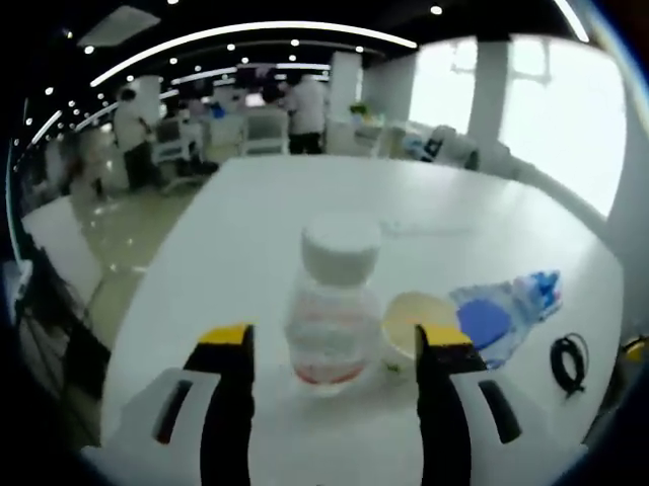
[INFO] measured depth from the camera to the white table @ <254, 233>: 37.0 cm
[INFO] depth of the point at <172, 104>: 214.0 cm
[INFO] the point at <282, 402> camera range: 15.2 cm
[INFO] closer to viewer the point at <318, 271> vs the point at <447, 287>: the point at <318, 271>
